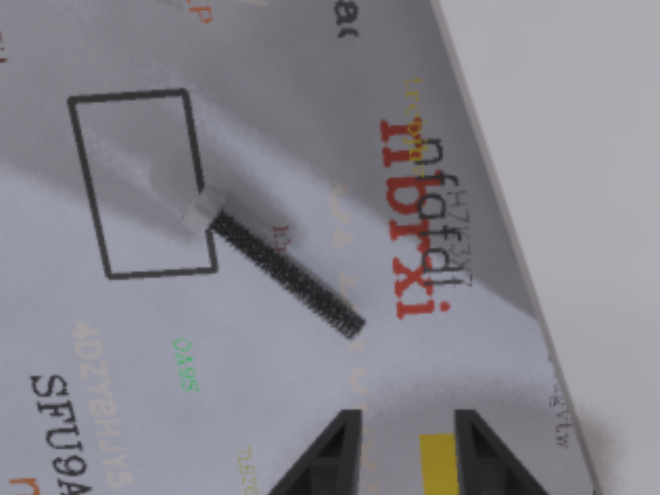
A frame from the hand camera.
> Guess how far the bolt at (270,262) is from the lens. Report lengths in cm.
~17.8 cm
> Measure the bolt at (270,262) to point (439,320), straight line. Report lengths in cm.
~3.7 cm
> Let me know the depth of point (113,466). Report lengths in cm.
~20.5 cm
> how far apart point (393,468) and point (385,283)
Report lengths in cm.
~4.5 cm
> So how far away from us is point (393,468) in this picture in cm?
~19.7 cm
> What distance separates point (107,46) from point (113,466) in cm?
~9.2 cm
